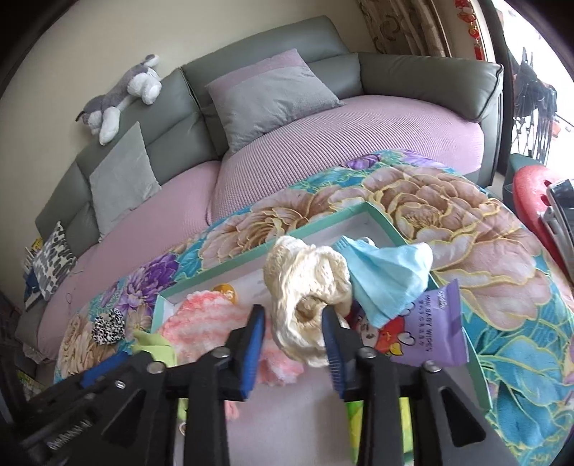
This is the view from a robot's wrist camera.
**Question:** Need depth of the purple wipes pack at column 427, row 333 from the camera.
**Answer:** Around 11.5 centimetres.

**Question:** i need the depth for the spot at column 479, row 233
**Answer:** Around 16.4 centimetres.

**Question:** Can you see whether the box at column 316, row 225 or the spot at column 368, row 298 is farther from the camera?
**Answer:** The box at column 316, row 225.

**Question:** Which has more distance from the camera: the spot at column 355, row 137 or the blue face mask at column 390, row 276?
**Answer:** The spot at column 355, row 137.

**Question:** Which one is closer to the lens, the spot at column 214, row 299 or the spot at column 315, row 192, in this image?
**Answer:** The spot at column 214, row 299.

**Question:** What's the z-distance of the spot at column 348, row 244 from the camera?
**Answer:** Around 16.8 centimetres.

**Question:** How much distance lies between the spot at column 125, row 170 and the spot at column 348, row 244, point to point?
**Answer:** Around 95.2 centimetres.

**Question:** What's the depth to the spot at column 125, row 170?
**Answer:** Around 67.8 centimetres.

